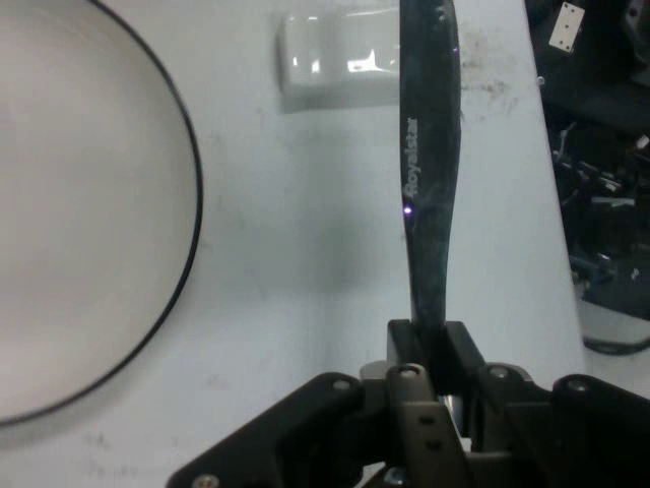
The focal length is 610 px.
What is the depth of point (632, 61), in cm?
59.4
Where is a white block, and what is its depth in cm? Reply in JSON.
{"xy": [334, 61], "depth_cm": 25.7}
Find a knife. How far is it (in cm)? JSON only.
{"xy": [427, 193], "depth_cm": 16.4}
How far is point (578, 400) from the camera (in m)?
0.125
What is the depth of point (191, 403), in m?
0.259
